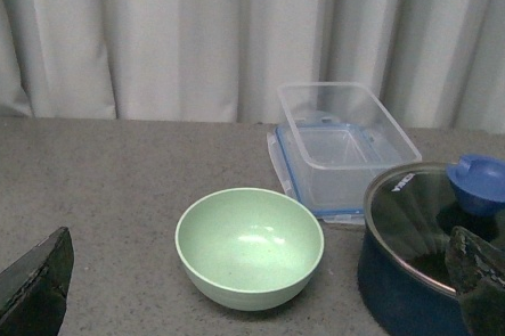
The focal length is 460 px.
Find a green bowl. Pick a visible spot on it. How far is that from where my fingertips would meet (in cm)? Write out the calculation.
Where the fingertips would meet: pixel (249, 238), depth ≈ 10.0 cm
Green bowl: pixel (250, 244), depth ≈ 46.0 cm
Forward = object depth − fingertip depth = 46.0 − 10.0 = 36.0 cm
Right of the fingertips ≈ 2.9 cm
Down from the fingertips ≈ 8.6 cm
Distance = √(forward² + right² + down²) = √(36.0² + 2.9² + 8.6²) = 37.1 cm
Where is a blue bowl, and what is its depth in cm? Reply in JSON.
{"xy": [488, 185], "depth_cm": 34.4}
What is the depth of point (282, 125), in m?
0.62
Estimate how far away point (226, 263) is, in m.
0.44
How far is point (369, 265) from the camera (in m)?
0.39
